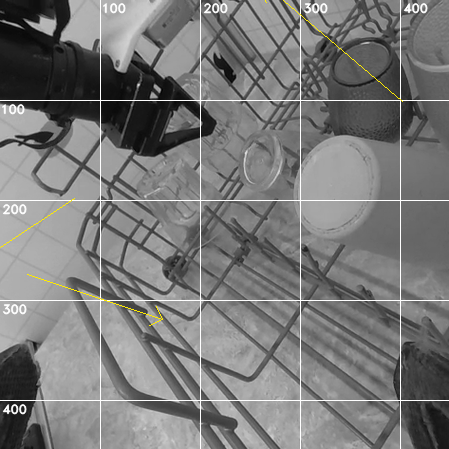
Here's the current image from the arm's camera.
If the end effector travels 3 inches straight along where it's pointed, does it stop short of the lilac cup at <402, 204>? Yes
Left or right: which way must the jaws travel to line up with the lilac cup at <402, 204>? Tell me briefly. My answer: right.
